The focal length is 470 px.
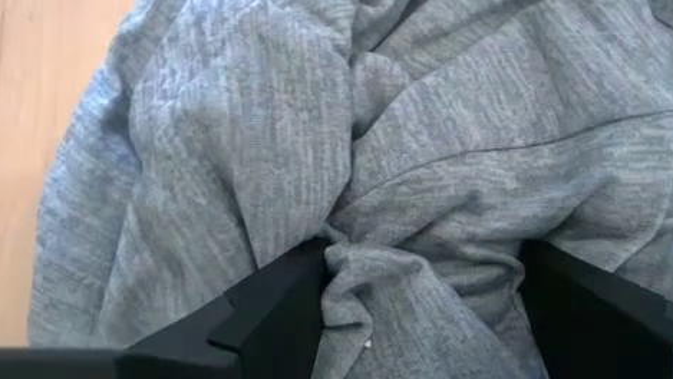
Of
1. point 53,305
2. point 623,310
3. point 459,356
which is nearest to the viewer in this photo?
point 623,310

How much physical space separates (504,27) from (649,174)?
47 millimetres

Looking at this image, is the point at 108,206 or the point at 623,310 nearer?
the point at 623,310

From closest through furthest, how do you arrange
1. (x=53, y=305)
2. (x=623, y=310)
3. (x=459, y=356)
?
(x=623, y=310), (x=459, y=356), (x=53, y=305)

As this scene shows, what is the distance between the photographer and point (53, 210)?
0.385ft

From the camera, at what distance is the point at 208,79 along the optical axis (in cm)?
10.4

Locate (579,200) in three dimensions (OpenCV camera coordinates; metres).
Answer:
(0.052, 0.002, 0.095)

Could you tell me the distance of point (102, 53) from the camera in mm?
134

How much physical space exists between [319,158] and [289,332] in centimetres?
3.7

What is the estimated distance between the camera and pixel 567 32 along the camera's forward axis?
10.5 cm

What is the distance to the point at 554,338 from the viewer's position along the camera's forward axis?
85 millimetres

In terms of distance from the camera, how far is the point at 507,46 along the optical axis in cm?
10.9

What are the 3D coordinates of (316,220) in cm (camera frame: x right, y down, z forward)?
(-0.4, 0.7, 10.1)

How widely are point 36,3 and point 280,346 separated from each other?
0.126m

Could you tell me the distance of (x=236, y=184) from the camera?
0.100 metres

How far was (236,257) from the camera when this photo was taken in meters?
0.102

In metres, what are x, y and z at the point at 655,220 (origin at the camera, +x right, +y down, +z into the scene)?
(0.066, 0.006, 0.092)

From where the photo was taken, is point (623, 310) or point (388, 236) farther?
point (388, 236)

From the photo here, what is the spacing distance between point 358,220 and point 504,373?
44 millimetres

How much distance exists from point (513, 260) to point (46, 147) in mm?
124

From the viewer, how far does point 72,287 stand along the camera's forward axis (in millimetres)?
114
